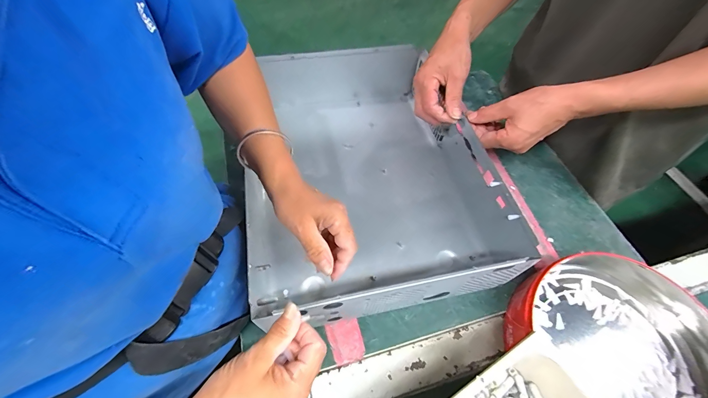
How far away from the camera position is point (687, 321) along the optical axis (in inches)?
15.68

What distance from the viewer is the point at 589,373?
0.38 meters

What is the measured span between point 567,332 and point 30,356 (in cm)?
51.2

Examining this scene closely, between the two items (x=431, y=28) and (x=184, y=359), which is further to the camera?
(x=431, y=28)

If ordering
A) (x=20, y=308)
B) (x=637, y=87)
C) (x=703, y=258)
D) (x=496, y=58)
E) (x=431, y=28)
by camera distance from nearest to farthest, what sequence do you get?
(x=20, y=308) → (x=637, y=87) → (x=703, y=258) → (x=496, y=58) → (x=431, y=28)

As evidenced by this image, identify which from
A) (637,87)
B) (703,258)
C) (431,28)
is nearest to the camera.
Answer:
(637,87)

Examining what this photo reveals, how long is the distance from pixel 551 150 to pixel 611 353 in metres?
0.33

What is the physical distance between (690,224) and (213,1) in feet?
5.75

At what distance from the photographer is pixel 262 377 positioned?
221mm

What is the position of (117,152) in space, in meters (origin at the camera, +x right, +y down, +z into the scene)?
(-0.126, -0.024, 0.162)

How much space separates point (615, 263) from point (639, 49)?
0.65 metres

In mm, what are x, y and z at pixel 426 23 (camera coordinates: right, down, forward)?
(522, -1270, 2206)

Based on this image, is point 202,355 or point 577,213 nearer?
point 202,355

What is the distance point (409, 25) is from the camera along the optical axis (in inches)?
89.48

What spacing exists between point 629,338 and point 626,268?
0.304ft

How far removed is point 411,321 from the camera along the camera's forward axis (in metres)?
0.41

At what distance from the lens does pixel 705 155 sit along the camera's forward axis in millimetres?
1408

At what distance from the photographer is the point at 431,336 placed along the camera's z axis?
15.74 inches

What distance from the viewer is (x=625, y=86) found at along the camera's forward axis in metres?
0.35

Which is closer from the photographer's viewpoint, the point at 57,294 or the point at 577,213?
the point at 57,294

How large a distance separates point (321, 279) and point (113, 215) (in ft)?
0.99

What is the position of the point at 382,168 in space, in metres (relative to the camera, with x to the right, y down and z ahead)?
(0.049, -0.053, 0.536)

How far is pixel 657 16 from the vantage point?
66.5cm
